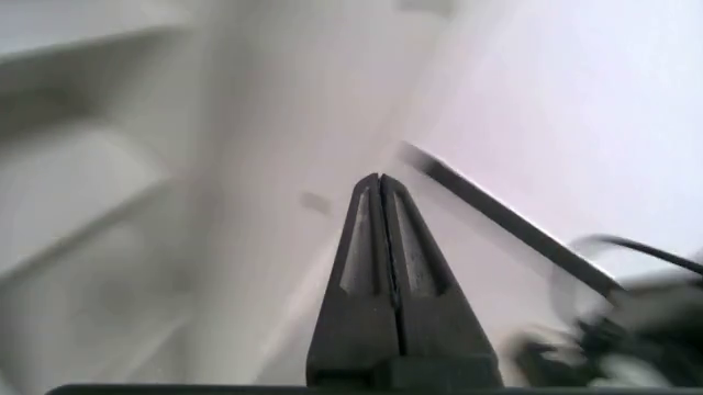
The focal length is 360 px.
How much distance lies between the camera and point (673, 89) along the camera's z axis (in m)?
0.475

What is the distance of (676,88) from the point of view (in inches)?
18.68

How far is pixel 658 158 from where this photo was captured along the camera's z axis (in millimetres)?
515

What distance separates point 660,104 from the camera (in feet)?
1.583
